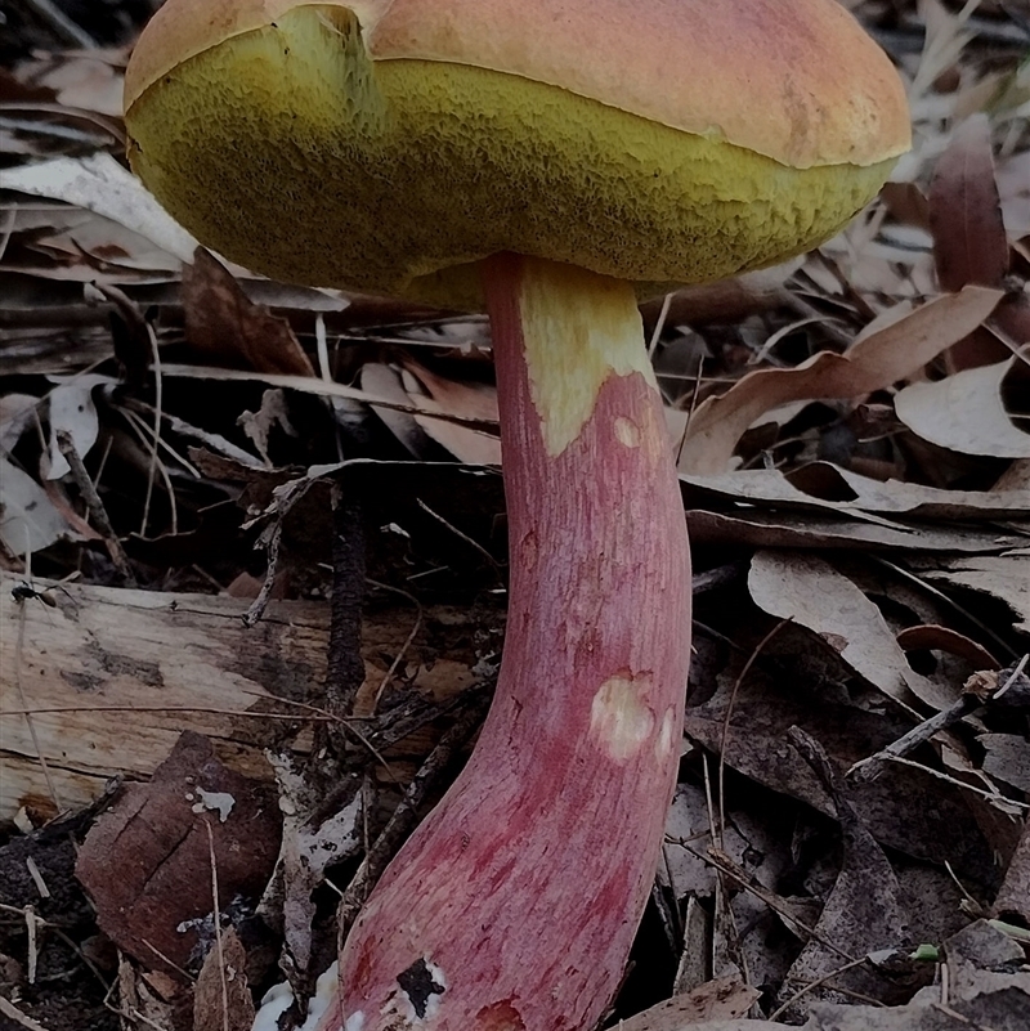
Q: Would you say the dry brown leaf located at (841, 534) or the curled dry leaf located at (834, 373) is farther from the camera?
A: The curled dry leaf.
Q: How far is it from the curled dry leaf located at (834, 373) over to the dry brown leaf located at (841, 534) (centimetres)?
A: 4.3 centimetres.
